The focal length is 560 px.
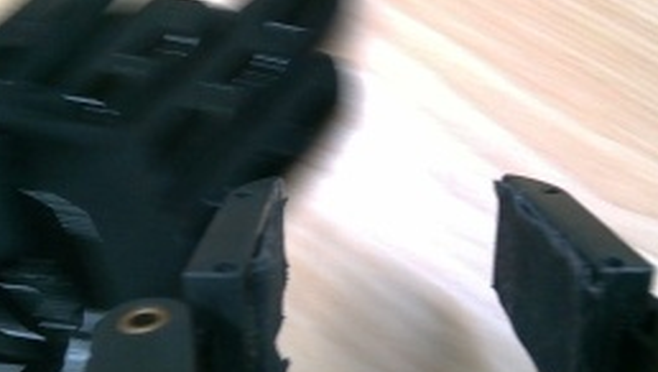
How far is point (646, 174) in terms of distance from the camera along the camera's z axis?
0.14m

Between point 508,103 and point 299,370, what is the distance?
88 mm

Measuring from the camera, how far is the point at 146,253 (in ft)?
0.33

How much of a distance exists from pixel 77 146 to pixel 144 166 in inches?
0.66

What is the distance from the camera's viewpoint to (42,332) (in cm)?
10.0

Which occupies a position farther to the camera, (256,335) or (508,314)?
(508,314)

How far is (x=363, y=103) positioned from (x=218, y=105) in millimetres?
39

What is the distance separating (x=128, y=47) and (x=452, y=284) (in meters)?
0.10

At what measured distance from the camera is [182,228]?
0.10m

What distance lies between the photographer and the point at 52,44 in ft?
0.47

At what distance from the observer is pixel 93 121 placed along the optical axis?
13.1 cm

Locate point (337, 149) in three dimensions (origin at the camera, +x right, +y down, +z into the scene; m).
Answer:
(0.002, -0.010, 0.144)

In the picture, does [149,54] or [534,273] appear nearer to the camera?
[534,273]

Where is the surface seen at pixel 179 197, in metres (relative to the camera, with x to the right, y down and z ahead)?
(-0.030, 0.002, 0.113)

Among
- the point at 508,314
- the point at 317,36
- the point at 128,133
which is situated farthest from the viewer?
the point at 317,36

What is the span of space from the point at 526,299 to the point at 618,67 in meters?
0.10

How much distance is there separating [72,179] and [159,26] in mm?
48

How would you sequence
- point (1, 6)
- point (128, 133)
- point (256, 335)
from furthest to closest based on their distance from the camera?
1. point (1, 6)
2. point (128, 133)
3. point (256, 335)

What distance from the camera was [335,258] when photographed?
0.13 meters

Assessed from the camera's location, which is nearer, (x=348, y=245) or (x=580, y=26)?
(x=348, y=245)

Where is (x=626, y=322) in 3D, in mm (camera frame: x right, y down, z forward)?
(37, 17, 68)

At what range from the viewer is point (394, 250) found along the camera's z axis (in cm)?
13.1

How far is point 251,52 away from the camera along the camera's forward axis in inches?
5.64
